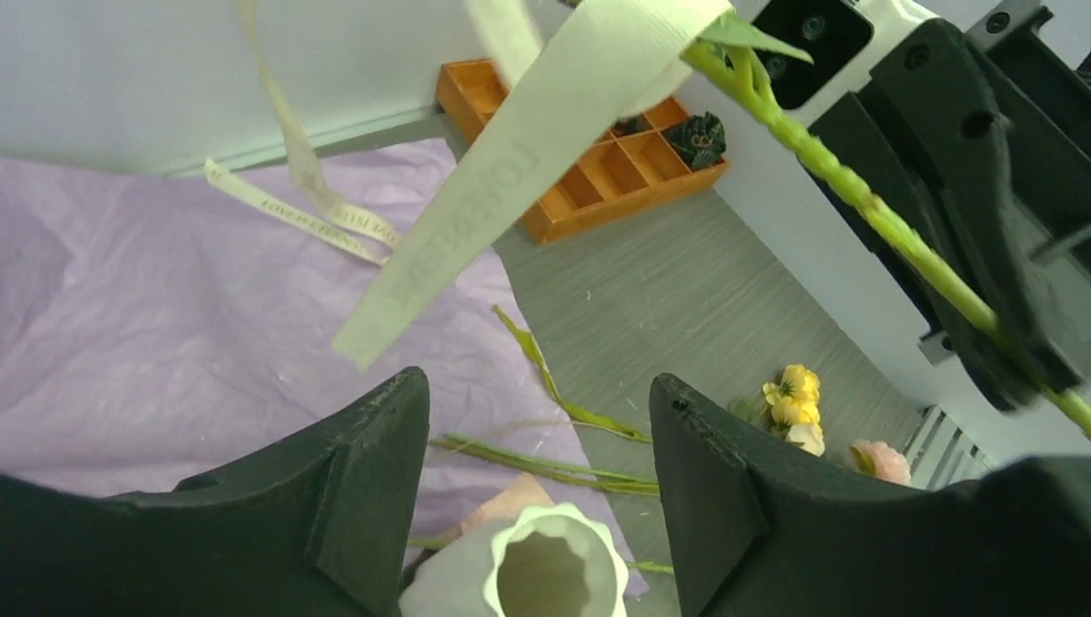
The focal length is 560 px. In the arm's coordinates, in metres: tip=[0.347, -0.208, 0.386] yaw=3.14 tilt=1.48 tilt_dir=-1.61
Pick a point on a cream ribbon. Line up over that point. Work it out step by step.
Cream ribbon: pixel (592, 77)
Spot straight below the gripper: (385, 584)
Offset right in the image ≈ -0.007 m (measured in the arm's xy plane; from this camera angle, the point appears right of the landing spot)
Offset up in the image ≈ 0.045 m
Image right, in the arm's axes = (cos(yaw), sin(yaw)) = (cos(3.14), sin(3.14)) = (-1.000, 0.002)
Image up, in the arm's axes = (-sin(yaw), cos(yaw)) = (-0.002, -1.000)
Move = offset right × image right + offset up × image up = -0.007 × (-1.000, 0.002) + 0.045 × (-0.002, -1.000) = (0.007, -0.045) m
Goal = tip + move = (0.347, -0.208) + (0.007, -0.045) = (0.354, -0.253) m
Length of the move = √(0.007² + (-0.045)²) = 0.046 m
Lined up before the move (within 0.02 m)? 0.046 ≥ 0.02, so no
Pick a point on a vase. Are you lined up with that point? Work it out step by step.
Vase: pixel (531, 566)
Spot straight below the gripper: (385, 584)
Offset right in the image ≈ 0.057 m
Offset up in the image ≈ -0.015 m (measured in the arm's xy plane; from this camera angle, the point appears above the landing spot)
Image right, in the arm's axes = (cos(yaw), sin(yaw)) = (cos(3.14), sin(3.14)) = (-1.000, 0.002)
Image up, in the arm's axes = (-sin(yaw), cos(yaw)) = (-0.002, -1.000)
Move = offset right × image right + offset up × image up = 0.057 × (-1.000, 0.002) + (-0.015) × (-0.002, -1.000) = (-0.057, 0.015) m
Goal = tip + move = (0.347, -0.208) + (-0.057, 0.015) = (0.290, -0.193) m
Length of the move = √((-0.057)² + 0.015²) = 0.059 m
Lined up (within 0.02 m)? 0.059 ≥ 0.02, so no
